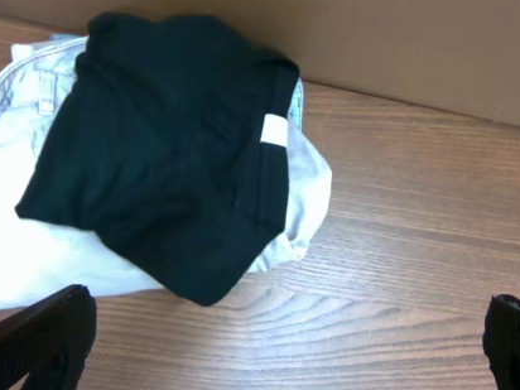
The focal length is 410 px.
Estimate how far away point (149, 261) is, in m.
0.330
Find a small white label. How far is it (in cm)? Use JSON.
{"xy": [275, 124], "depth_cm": 37.7}
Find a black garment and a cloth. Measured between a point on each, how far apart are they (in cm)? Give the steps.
Black garment: at (160, 176), depth ≈ 34.3 cm
Cloth: at (27, 256), depth ≈ 32.3 cm
Offset across the image ≈ 11.9 cm
Depth offset = 34.3 - 32.3 = 2.0 cm
Total distance = sqrt(offset across the image^2 + depth offset^2) = sqrt(11.9^2 + 2.0^2) = 12.1 cm
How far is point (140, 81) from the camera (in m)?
0.358
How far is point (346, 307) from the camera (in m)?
0.446
